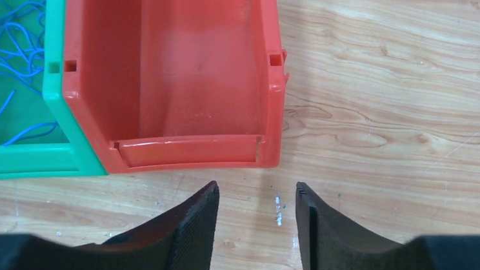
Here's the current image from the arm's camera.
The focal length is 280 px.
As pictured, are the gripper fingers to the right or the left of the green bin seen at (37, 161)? right
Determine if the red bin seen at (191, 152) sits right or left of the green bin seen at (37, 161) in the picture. right
